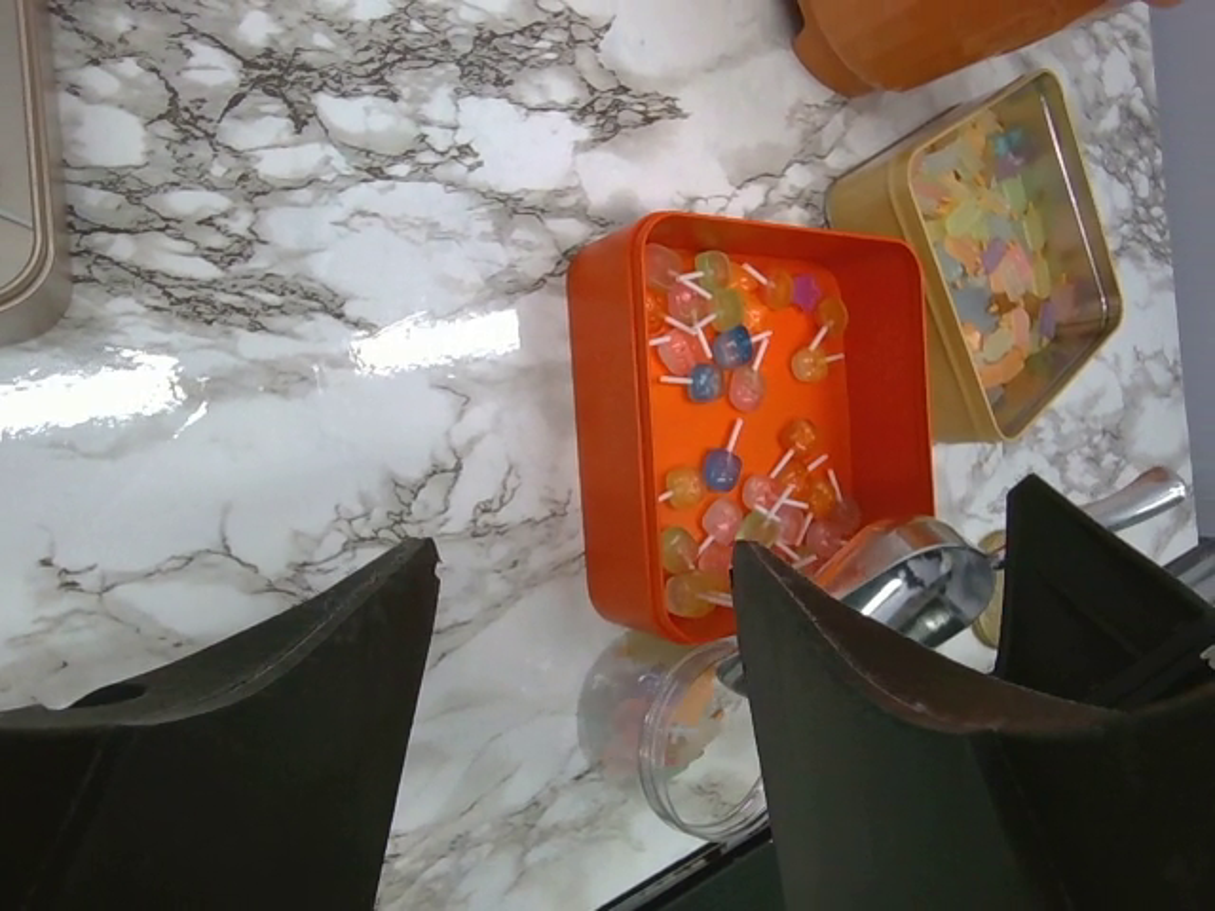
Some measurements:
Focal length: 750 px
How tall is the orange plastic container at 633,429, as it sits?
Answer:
Roughly 5.5cm.
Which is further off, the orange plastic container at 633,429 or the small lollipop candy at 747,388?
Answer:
The small lollipop candy.
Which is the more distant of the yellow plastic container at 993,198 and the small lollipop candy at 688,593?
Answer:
The yellow plastic container.
